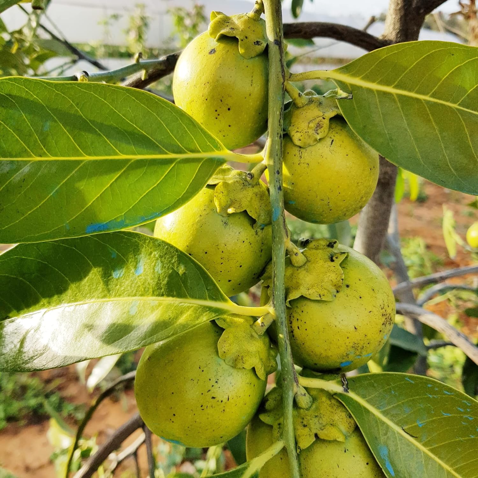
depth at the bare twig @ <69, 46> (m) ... 0.51
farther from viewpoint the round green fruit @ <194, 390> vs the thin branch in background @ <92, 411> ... thin branch in background
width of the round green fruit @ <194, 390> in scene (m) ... 0.05
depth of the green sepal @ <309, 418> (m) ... 0.28
